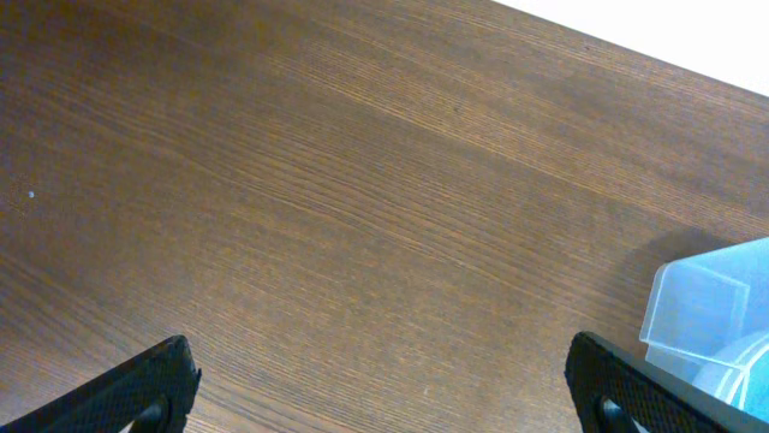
1. What is the depth value of the container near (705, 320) in cm? No need to be exact.
31
2. hmm, the container... left of my hand or right?
right
